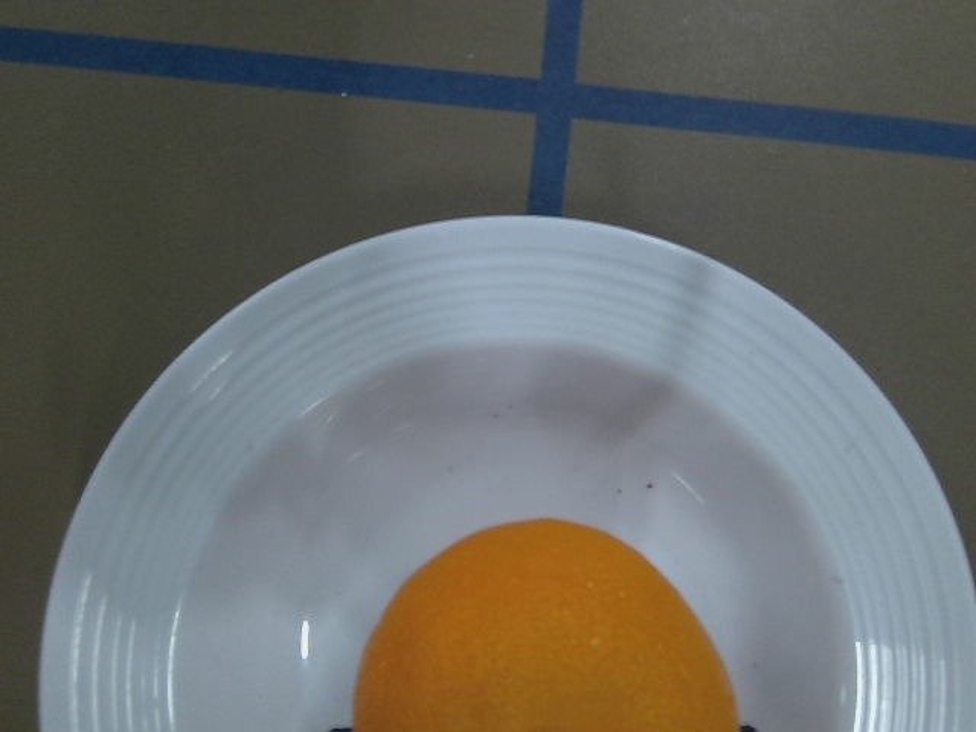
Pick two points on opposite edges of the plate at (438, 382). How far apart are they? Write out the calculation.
Physical span ≈ 19.4 cm
Edge pixels: (93, 474), (932, 474)
Span in the image = 932 - 93 = 839 px
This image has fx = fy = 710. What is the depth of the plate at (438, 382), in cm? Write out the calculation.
Distance = focal length × physical span / span in the image = 710 × 19.4 / 839 = 16.4 cm
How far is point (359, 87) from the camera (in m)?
0.200
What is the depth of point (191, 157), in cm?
20.1
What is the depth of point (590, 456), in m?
0.183
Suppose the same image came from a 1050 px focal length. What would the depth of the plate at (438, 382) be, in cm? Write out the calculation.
Distance = focal length × physical span / span in the image = 1050 × 19.4 / 839 = 24.3 cm
